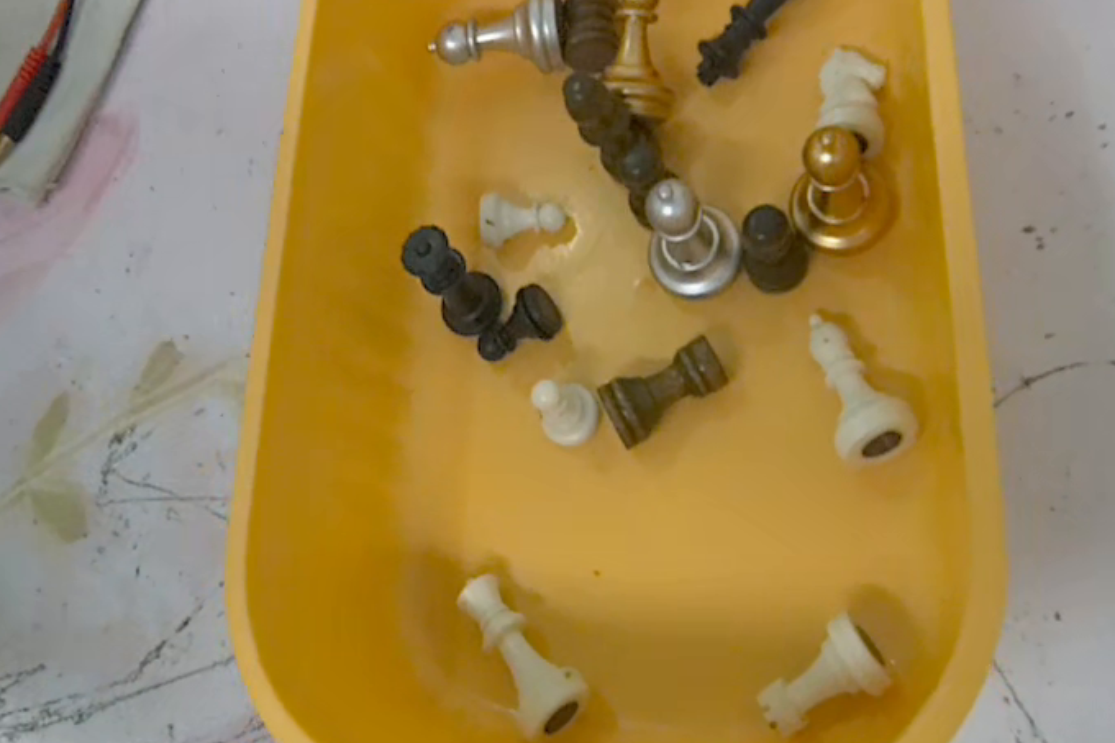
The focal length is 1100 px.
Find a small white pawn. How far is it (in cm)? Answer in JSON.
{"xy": [546, 684], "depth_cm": 26.3}
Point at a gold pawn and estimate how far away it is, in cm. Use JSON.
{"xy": [635, 77], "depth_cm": 30.5}
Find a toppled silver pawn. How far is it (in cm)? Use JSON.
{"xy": [525, 28], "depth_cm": 32.6}
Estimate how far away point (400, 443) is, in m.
0.311
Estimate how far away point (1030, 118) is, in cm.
28.6
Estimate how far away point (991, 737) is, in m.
0.241
